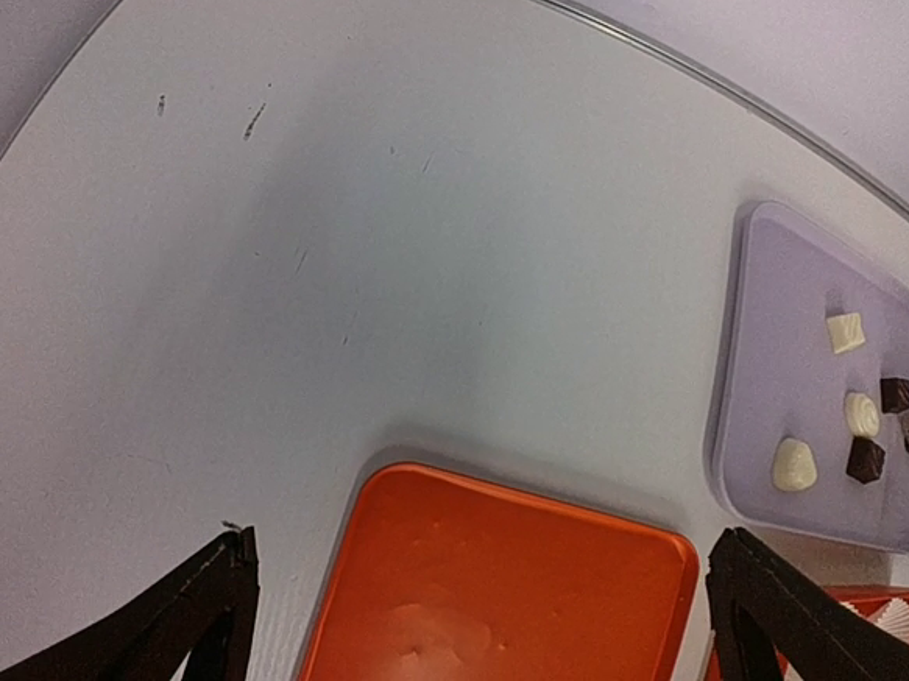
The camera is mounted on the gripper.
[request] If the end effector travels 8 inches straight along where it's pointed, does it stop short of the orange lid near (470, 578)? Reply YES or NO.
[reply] NO
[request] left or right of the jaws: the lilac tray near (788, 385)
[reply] right
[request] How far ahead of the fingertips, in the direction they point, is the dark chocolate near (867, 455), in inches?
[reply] 6.2 inches
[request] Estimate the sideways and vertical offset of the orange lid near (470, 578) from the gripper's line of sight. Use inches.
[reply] left 0.3 inches, down 5.1 inches
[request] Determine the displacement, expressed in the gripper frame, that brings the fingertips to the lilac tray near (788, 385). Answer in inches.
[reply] right 7.8 inches, down 3.7 inches, forward 7.5 inches
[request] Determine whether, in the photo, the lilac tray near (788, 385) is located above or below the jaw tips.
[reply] above
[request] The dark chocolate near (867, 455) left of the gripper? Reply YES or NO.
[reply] NO
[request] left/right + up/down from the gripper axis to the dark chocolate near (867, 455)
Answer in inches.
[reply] right 10.6 inches, down 5.4 inches
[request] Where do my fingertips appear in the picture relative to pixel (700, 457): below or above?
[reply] below
